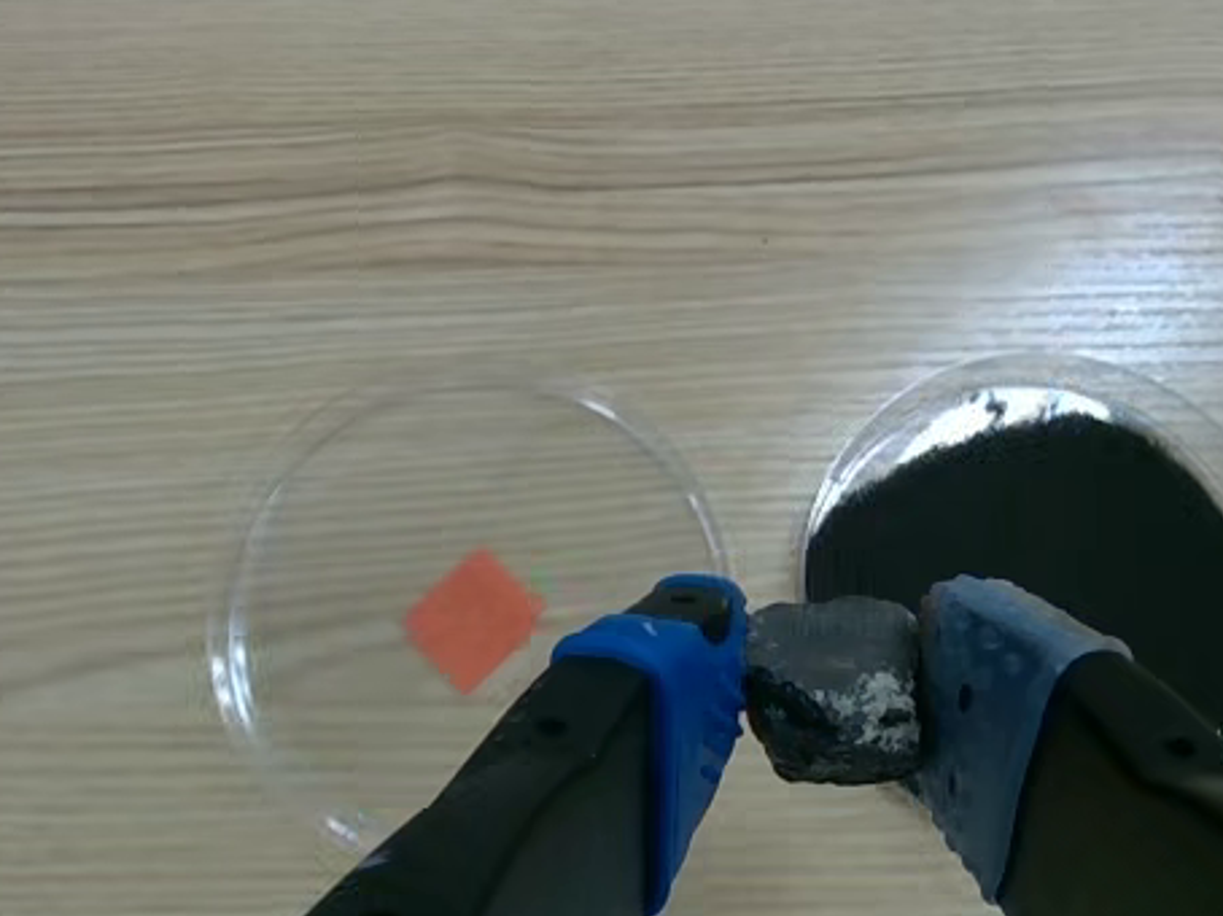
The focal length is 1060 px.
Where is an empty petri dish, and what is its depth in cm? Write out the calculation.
Pixel: (381, 553)
Endpoints: (234, 728), (623, 420)
Size in pixels = √((623 - 234)² + (728 - 420)²) = 496 px
Actual size ≈ 8.9 cm
Depth = focal length · actual size / size in pixels = 1060 · 8.9 / 496 = 19.0 cm
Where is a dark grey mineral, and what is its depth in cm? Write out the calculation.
Pixel: (828, 704)
Endpoints: (744, 691), (917, 691)
Size in pixels = 917 - 744 = 173 px
Actual size ≈ 2.5 cm
Depth = focal length · actual size / size in pixels = 1060 · 2.5 / 173 = 15.3 cm
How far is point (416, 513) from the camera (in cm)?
19.5
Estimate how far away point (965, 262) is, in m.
0.208
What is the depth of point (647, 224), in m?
0.207
